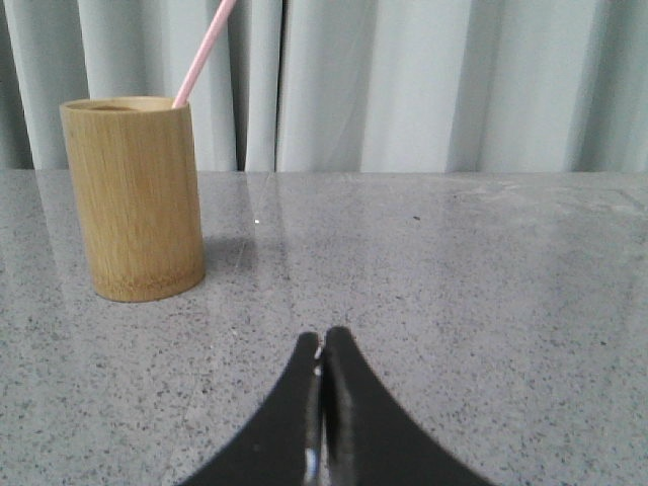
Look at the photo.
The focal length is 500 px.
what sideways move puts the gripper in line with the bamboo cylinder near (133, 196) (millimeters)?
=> Left by 122 millimeters
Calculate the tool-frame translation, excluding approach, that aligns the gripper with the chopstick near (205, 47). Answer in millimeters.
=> Left by 82 millimeters and up by 69 millimeters
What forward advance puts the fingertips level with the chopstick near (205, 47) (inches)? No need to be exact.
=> 10 inches
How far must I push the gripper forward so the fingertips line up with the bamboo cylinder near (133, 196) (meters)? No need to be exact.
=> 0.20 meters
